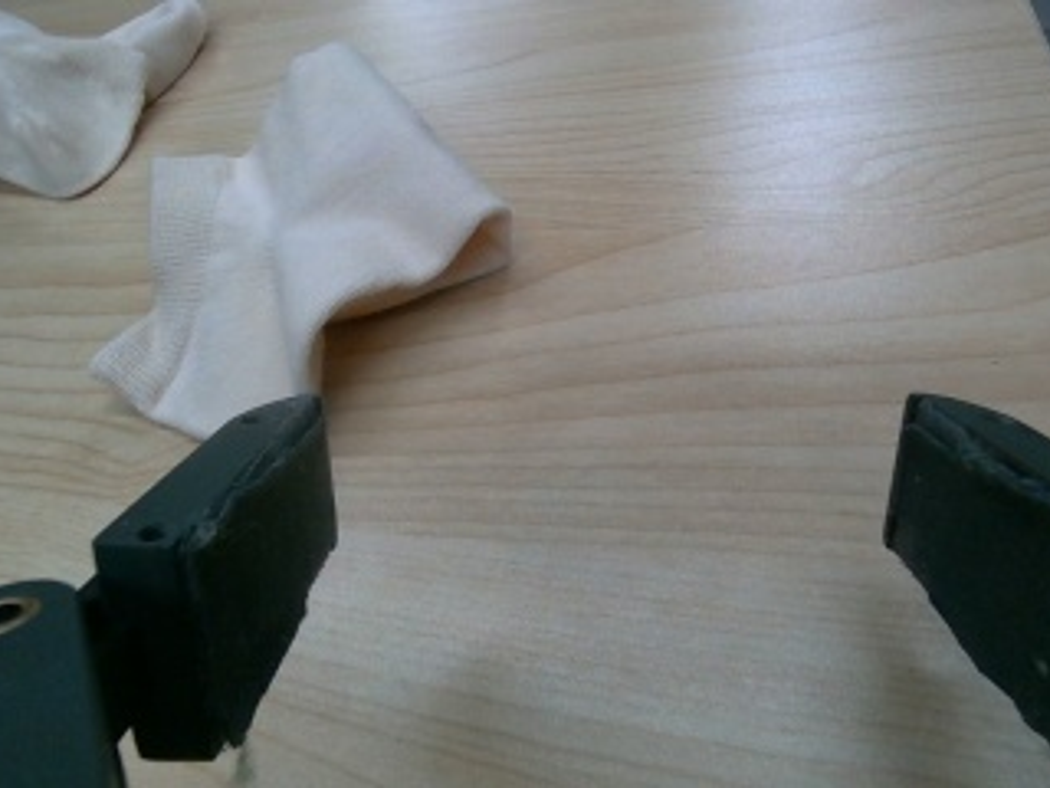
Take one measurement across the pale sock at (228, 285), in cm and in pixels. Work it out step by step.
Actual size ≈ 10.0 cm
Endpoints: (103, 375), (431, 139)
Size in the image = √((431 − 103)² + (375 − 139)²) = 404 px
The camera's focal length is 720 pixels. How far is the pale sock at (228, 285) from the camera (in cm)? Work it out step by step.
Distance from the camera = focal length × actual size ÷ size in the image = 720 × 10.0 ÷ 404 = 17.8 cm
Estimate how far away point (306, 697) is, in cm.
11.8
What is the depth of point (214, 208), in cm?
18.7
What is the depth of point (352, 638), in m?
0.123
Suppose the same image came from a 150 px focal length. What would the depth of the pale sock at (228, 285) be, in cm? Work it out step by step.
Distance from the camera = focal length × actual size ÷ size in the image = 150 × 10.0 ÷ 404 = 3.7 cm
